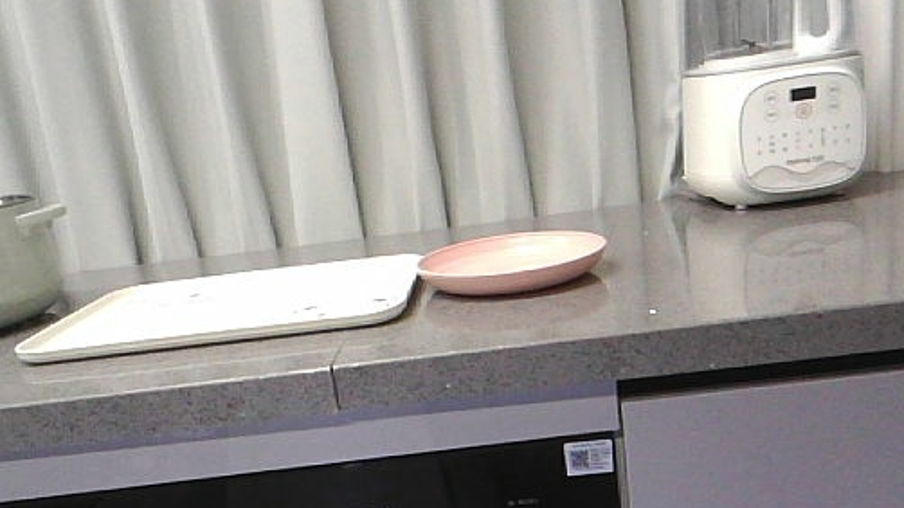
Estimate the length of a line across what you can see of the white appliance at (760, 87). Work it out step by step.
True span ≈ 21.1 cm
Edges: (683, 87), (861, 87)
Span in pixels = 861 - 683 = 178 px
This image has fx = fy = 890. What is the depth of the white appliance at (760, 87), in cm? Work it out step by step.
Depth = focal length * true span / span in pixels = 890 * 21.1 / 178 = 105.5 cm
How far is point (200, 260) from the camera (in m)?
1.332
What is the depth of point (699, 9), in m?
1.188
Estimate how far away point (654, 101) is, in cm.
127.1
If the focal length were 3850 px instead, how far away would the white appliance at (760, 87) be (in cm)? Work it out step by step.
Depth = focal length * true span / span in pixels = 3850 * 21.1 / 178 = 456.4 cm
